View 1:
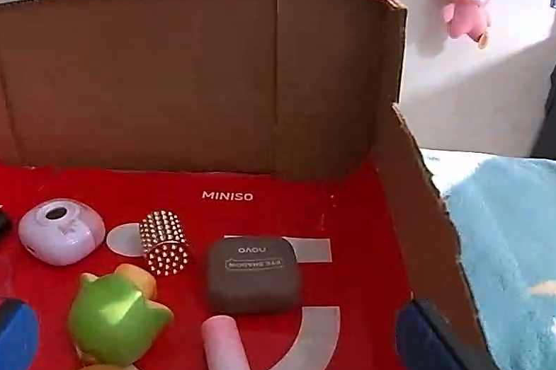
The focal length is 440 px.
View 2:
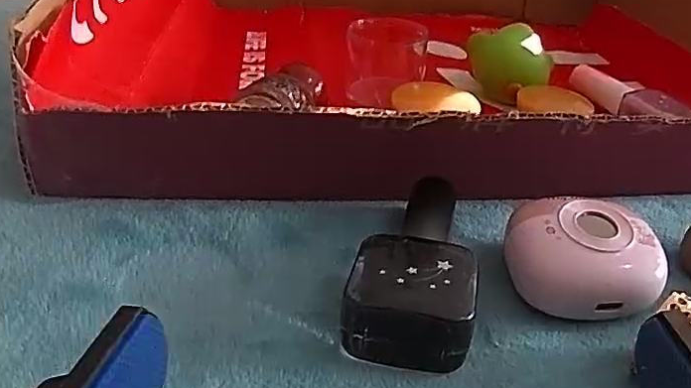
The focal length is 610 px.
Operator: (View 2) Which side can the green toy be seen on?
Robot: right
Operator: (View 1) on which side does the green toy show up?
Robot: left
